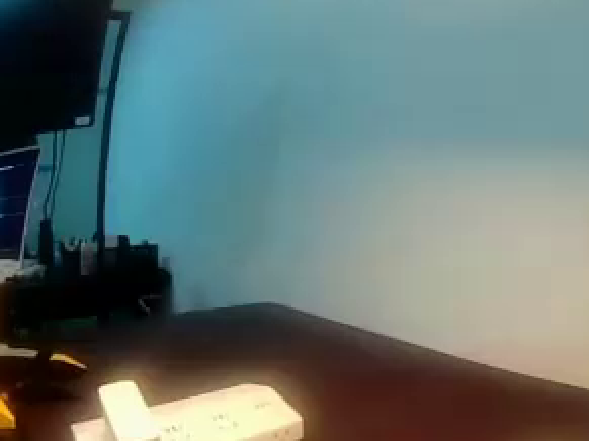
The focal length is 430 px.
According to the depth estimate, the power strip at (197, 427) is 13 inches from the camera.
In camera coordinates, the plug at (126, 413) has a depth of 10 inches.
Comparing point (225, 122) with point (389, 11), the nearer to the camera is point (389, 11).
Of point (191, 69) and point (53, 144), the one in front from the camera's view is point (191, 69).
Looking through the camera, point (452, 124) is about 25 inches away.
